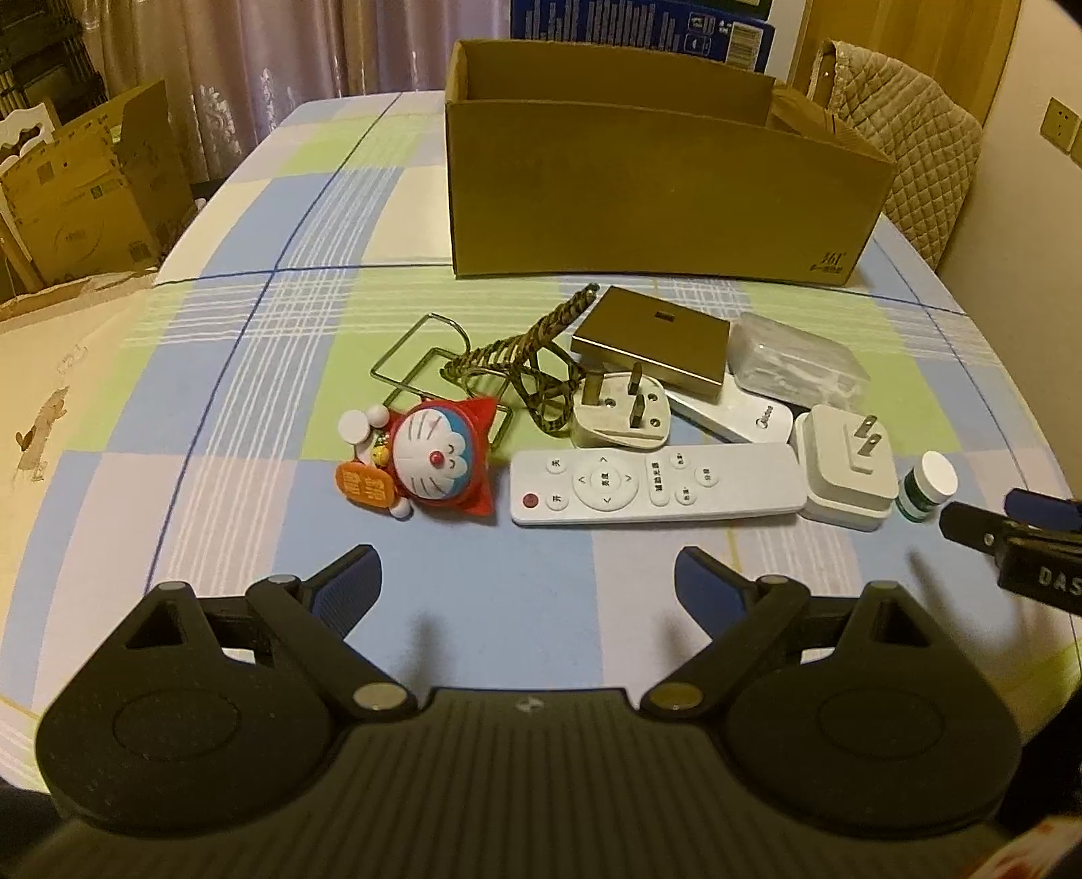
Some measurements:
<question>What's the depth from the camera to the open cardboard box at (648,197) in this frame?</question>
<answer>The camera depth at the open cardboard box at (648,197) is 296 mm.</answer>
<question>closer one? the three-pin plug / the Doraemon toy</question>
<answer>Between the Doraemon toy and the three-pin plug, the nearer to the camera turns out to be the Doraemon toy.</answer>
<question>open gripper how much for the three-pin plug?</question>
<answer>The three-pin plug is approximately 50 mm in width.</answer>
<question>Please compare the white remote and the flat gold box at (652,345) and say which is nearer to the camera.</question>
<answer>Between the white remote and the flat gold box at (652,345), the one more in the foreground is the white remote.</answer>
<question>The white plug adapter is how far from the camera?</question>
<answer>The white plug adapter has a depth from the camera of 226 mm.</answer>
